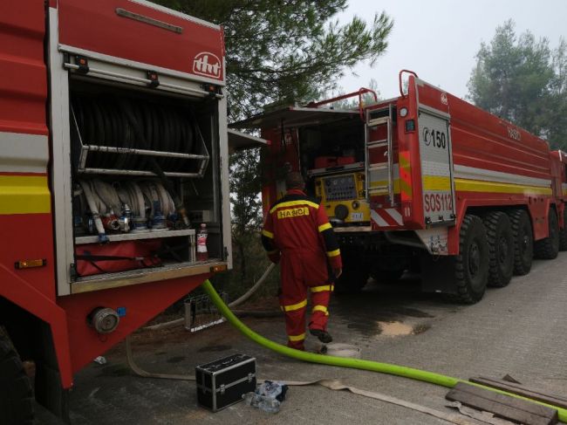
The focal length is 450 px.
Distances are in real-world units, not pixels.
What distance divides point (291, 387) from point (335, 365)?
0.55 m

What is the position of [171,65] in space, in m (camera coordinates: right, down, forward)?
(-0.74, -0.97, 2.98)

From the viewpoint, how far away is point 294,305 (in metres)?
4.25

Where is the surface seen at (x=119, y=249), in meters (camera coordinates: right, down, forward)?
(-1.06, 0.24, 2.90)

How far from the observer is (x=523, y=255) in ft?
27.7

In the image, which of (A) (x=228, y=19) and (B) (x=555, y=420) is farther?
(A) (x=228, y=19)

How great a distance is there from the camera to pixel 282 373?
3.86 m

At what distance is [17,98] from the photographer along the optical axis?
228 centimetres

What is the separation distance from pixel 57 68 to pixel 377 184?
3.80 m

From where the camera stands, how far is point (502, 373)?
369cm

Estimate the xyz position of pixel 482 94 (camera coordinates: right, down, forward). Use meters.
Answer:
(13.38, -7.90, 30.22)

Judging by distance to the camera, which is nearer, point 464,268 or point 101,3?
point 101,3

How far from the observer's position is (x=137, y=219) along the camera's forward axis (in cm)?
313

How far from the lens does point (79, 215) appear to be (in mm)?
2904

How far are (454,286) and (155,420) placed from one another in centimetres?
425

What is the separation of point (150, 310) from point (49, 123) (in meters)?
1.28

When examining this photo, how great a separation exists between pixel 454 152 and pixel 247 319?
350 cm

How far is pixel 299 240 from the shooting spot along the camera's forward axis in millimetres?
4234

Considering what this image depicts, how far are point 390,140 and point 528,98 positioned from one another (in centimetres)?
2787

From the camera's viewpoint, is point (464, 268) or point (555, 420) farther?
point (464, 268)

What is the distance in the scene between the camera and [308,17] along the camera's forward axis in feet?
20.1

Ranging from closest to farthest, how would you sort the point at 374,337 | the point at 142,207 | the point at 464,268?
1. the point at 142,207
2. the point at 374,337
3. the point at 464,268

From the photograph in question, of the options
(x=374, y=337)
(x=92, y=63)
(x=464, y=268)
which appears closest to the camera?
(x=92, y=63)
